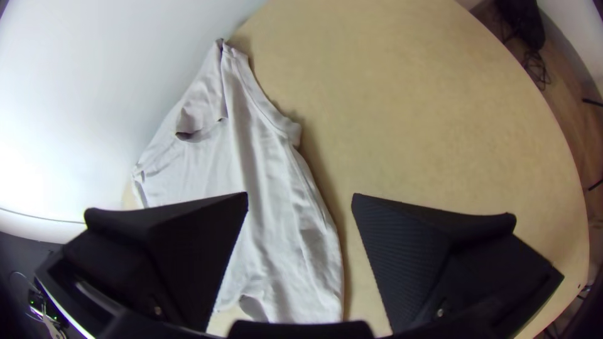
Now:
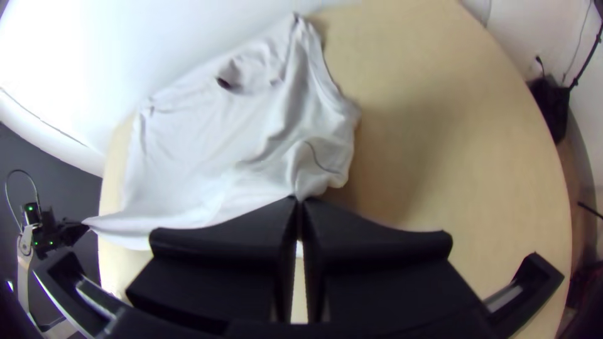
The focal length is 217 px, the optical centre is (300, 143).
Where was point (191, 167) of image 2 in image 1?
hidden
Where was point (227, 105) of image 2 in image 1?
[194, 152]
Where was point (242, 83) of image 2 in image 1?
[198, 127]
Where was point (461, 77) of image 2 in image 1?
[394, 40]
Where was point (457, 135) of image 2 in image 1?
[405, 110]
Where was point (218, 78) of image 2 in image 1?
[177, 133]
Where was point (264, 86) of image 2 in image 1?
[216, 125]
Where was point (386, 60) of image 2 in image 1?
[311, 55]
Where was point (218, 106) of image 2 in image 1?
[188, 156]
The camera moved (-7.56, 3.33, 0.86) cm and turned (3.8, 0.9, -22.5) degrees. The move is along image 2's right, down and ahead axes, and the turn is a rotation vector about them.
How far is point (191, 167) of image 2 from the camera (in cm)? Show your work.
Same point in image 1: hidden, so can't triangulate
Depth ≈ 36.1 cm
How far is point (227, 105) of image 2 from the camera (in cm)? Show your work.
Same point in image 1: (194, 152)
Lens distortion: too large to triangulate
Depth ≈ 38.4 cm
